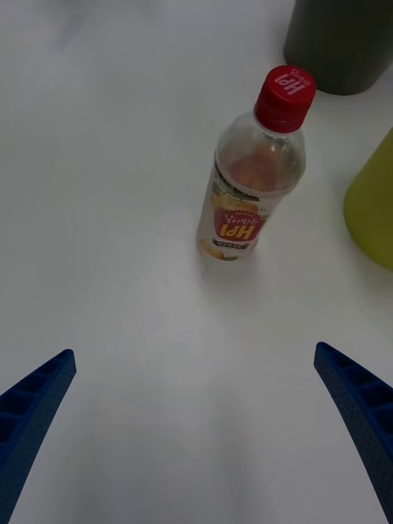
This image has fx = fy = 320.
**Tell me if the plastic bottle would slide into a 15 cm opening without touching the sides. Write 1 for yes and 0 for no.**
1

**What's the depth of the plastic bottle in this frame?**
21.8 cm

